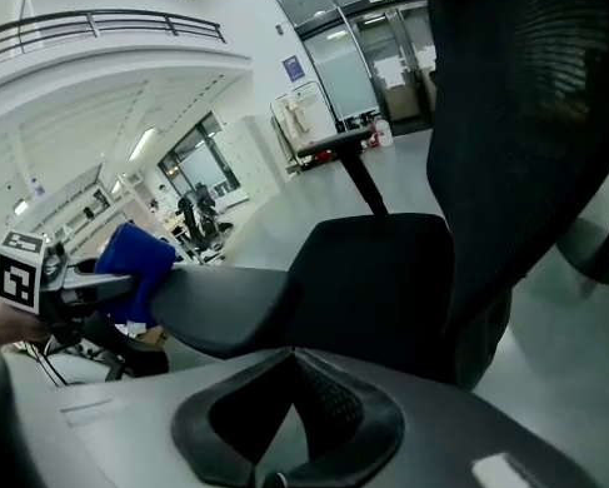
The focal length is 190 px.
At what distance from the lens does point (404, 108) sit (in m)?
2.86

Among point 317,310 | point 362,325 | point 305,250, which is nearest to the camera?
point 362,325

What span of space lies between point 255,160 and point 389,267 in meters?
3.97

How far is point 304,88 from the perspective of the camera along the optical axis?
285.7 centimetres

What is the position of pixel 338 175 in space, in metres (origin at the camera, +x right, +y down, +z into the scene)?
(0.512, -1.030, 2.758)

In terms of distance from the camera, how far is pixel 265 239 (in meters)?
2.17

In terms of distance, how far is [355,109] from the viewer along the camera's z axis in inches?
124.63

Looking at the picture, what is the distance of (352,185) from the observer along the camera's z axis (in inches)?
88.32

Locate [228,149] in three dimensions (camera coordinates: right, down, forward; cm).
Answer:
(-163.6, -207.5, 370.7)

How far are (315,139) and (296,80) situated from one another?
3.745ft

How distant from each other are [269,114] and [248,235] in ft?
8.45

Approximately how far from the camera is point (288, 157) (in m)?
3.64

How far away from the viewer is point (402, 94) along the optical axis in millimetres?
2719

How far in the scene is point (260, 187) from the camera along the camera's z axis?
13.513ft

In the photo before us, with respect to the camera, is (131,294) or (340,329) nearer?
(131,294)

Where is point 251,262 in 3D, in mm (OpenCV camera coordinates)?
(-545, 186, 1898)

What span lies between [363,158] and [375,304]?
3.10 m

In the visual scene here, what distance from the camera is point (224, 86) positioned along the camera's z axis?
3.10 m

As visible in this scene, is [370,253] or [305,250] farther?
[305,250]

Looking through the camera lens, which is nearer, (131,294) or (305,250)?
(131,294)

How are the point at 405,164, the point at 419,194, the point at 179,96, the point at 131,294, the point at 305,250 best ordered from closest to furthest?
the point at 131,294, the point at 305,250, the point at 419,194, the point at 405,164, the point at 179,96

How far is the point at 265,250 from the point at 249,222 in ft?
4.30

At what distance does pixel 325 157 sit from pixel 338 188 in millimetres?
1487
